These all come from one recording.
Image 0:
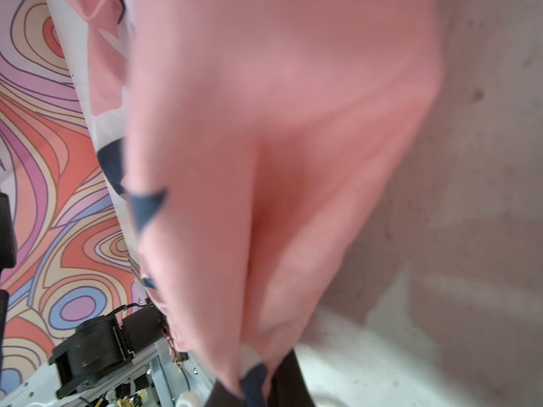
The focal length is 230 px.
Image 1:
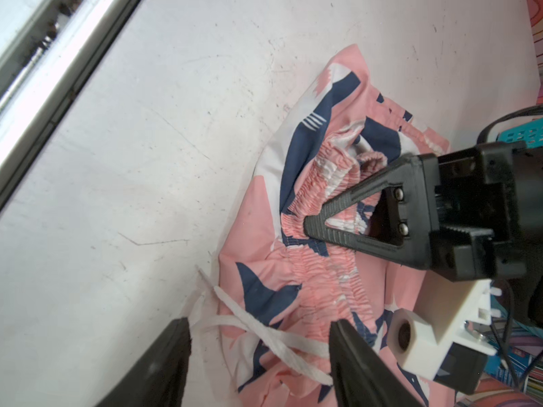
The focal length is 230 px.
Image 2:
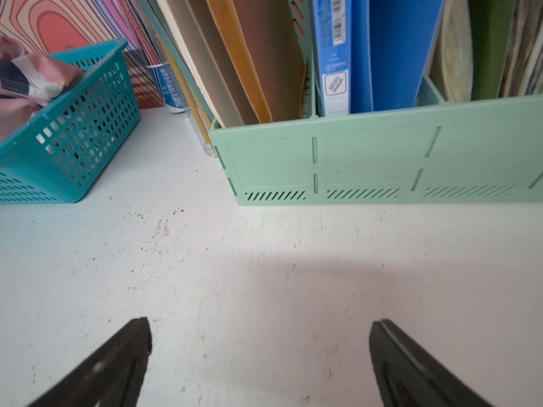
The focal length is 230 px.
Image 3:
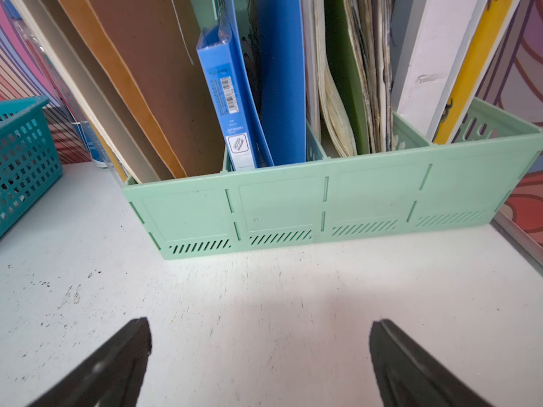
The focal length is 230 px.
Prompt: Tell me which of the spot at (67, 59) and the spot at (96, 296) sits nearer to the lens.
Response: the spot at (67, 59)

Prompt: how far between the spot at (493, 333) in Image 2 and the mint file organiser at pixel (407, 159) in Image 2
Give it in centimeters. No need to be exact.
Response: 12 cm

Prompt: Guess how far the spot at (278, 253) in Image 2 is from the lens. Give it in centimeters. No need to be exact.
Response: 20 cm

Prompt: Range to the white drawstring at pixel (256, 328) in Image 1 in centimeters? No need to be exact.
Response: 13 cm

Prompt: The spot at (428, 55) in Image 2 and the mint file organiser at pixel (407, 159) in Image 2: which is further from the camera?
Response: the mint file organiser at pixel (407, 159) in Image 2

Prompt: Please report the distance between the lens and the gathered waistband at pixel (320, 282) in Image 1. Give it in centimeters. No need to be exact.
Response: 15 cm

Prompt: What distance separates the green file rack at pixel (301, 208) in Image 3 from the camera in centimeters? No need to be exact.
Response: 20 cm

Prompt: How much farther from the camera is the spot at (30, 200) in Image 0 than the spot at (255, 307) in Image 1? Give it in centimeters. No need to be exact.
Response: 37 cm

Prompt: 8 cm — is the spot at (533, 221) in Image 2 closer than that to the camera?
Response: no

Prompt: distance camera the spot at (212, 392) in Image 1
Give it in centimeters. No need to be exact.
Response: 16 cm

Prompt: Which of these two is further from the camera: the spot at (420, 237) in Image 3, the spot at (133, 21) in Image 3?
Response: the spot at (420, 237) in Image 3

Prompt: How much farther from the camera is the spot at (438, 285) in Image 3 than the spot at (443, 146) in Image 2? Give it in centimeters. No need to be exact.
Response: 3 cm

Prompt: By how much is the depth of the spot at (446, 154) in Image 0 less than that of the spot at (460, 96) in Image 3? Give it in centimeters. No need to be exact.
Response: 15 cm

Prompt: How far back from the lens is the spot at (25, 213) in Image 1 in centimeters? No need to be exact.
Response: 10 cm

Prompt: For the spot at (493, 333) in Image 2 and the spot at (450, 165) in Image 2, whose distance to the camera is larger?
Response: the spot at (450, 165) in Image 2

